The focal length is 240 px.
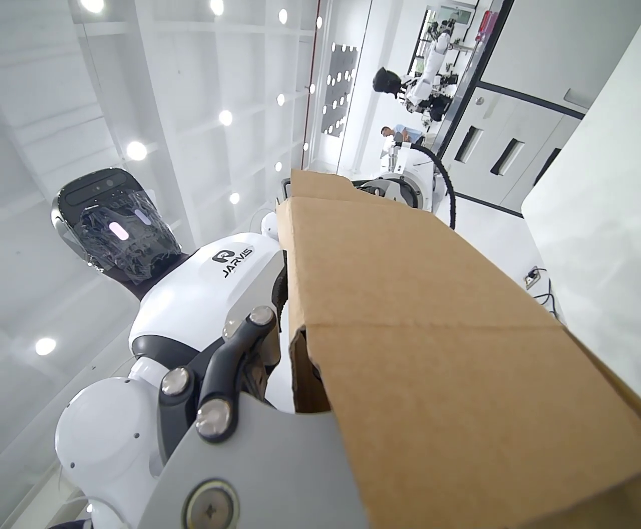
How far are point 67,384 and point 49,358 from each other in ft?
1.566

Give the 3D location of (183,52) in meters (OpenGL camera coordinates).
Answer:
(-1.729, 2.705, -3.107)

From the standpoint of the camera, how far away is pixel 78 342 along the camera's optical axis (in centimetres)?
285.7

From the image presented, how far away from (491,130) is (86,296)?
402.5 cm

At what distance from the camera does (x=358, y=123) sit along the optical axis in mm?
5742

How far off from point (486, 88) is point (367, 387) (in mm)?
918

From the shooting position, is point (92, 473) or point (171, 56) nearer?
point (92, 473)

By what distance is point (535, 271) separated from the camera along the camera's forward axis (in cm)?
132.5

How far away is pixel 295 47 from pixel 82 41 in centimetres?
382.2

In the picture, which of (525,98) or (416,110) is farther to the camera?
(416,110)

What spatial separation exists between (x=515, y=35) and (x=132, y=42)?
371.9 centimetres

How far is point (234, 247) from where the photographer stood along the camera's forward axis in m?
0.399

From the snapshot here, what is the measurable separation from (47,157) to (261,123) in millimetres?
3359

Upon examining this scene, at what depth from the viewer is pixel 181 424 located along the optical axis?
0.063 m

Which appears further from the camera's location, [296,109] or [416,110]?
[296,109]

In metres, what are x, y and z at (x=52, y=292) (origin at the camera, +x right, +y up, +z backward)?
(-2.874, -0.436, -2.533)

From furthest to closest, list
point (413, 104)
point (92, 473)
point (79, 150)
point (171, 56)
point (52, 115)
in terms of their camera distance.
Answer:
point (171, 56) > point (79, 150) > point (52, 115) > point (413, 104) > point (92, 473)

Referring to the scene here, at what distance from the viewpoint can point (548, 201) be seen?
1.575 ft

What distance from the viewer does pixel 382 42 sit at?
186.43 inches

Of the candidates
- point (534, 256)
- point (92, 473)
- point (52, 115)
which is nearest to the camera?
point (92, 473)

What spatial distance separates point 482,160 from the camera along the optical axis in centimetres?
77.8

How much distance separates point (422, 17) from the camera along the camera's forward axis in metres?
4.229

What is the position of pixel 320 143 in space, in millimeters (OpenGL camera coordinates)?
(208, 2969, -6473)
